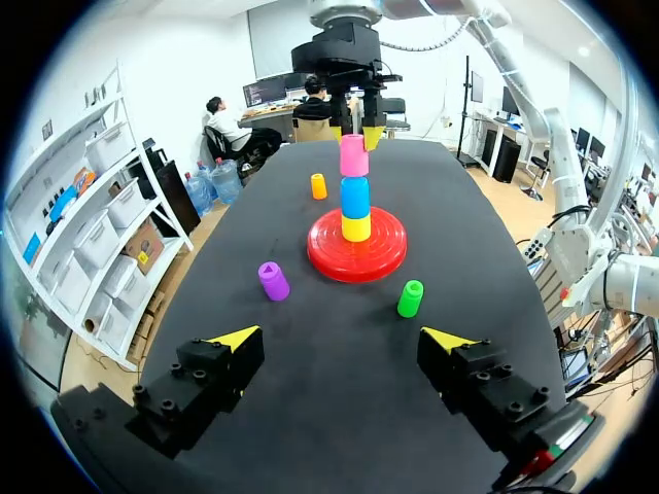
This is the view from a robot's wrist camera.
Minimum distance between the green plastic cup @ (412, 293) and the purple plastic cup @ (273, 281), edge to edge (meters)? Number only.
0.156
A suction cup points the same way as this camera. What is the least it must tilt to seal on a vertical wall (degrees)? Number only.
44
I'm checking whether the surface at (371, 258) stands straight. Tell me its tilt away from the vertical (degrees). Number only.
86
